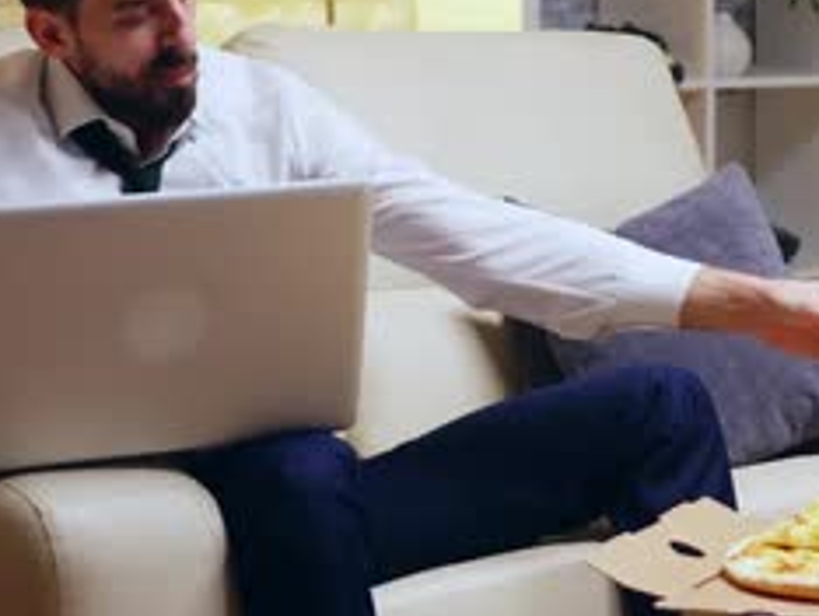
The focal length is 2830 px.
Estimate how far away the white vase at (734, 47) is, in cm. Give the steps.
Edge pixels: (727, 9), (729, 77)
Physical size ≈ 11.2 cm
Size in pixels = sqrt((729 - 727)^2 + (77 - 9)^2) = 68 px
Depth = focal length * physical size / size in pixels = 2830 * 11.2 / 68 = 466.1 cm
